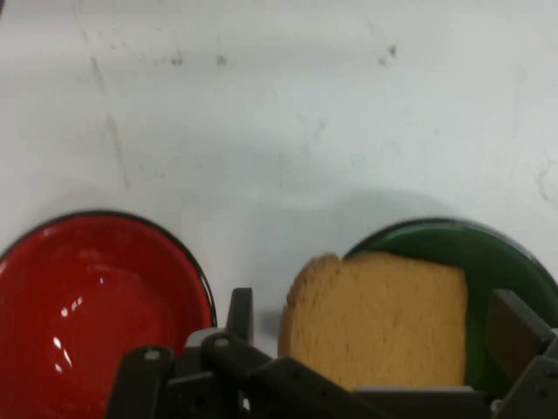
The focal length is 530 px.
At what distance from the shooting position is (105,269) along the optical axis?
0.363m

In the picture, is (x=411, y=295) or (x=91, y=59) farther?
(x=91, y=59)

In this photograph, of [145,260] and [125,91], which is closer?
[145,260]

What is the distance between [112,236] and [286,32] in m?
0.201

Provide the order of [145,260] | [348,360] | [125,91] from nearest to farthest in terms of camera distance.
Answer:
[348,360] → [145,260] → [125,91]

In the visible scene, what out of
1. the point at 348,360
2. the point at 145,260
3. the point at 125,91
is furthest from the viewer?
the point at 125,91

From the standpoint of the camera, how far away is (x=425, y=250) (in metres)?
0.328

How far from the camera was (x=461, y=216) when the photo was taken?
37.5 centimetres

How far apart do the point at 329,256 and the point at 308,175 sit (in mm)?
107

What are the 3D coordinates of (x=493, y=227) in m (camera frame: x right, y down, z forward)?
(0.150, 0.013, 0.372)

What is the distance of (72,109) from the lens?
0.400 m

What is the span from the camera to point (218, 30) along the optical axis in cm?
40.8

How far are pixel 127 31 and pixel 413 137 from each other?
9.15 inches

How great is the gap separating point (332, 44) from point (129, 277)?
22.7 centimetres

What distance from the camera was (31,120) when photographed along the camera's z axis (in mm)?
400

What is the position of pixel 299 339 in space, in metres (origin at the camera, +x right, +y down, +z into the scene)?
(0.010, 0.068, 0.277)

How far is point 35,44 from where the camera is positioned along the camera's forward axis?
1.354ft

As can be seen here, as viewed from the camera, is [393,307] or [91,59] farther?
[91,59]

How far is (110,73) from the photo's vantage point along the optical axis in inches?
15.92

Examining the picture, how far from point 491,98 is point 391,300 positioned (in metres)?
0.181

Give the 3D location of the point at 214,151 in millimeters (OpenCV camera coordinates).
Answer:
(-48, -43, 390)

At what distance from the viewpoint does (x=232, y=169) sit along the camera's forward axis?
38.7cm

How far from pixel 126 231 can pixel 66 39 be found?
181 millimetres
